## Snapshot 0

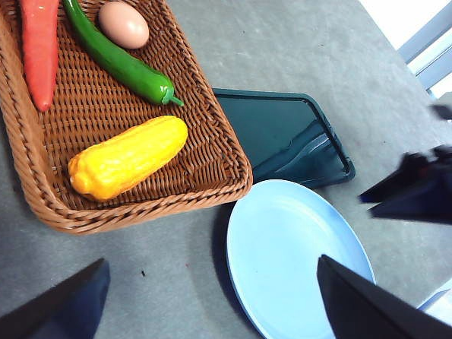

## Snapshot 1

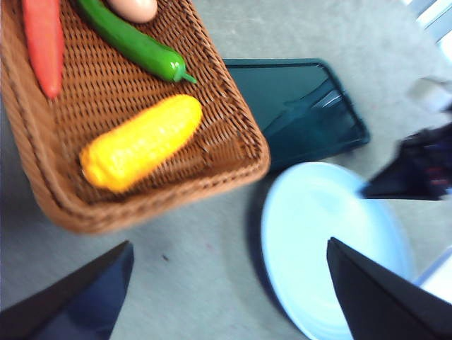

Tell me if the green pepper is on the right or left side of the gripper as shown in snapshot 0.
left
